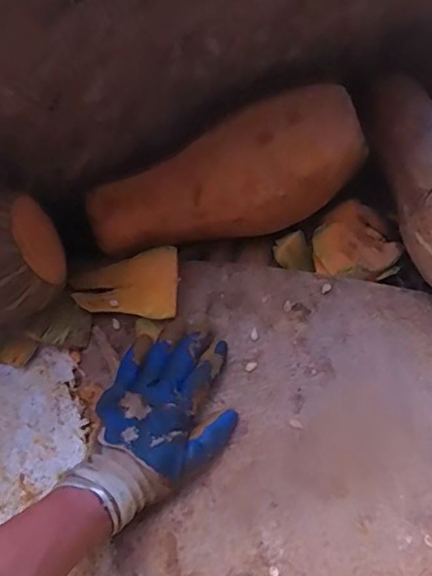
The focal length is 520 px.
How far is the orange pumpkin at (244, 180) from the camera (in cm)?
52.5
